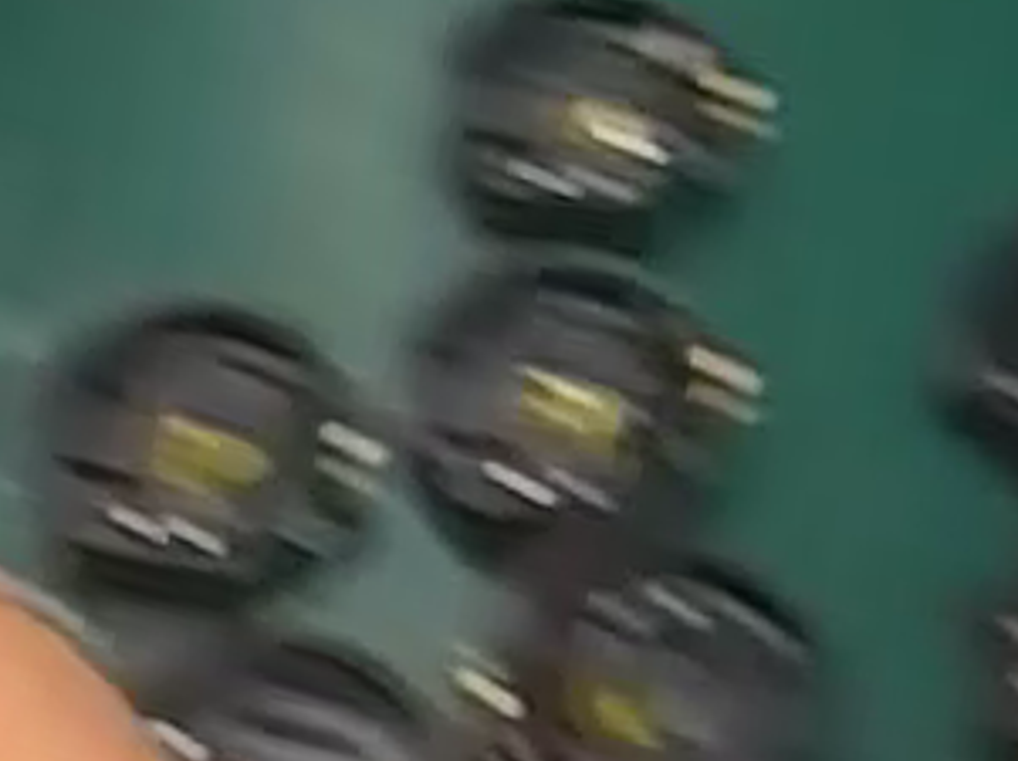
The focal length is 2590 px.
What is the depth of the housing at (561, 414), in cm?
39.5
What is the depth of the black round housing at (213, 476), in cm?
39.5
